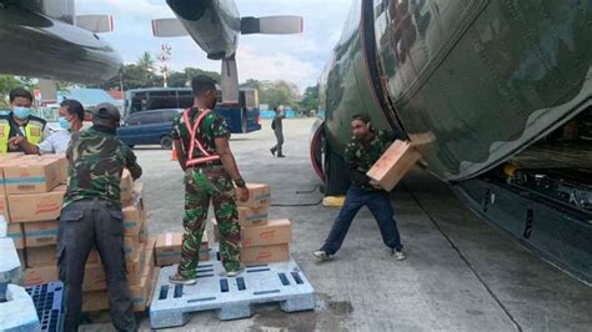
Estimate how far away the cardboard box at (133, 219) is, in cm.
382.2
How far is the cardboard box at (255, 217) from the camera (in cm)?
465.2
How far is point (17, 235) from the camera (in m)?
3.742
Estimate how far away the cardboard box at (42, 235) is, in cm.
380.3
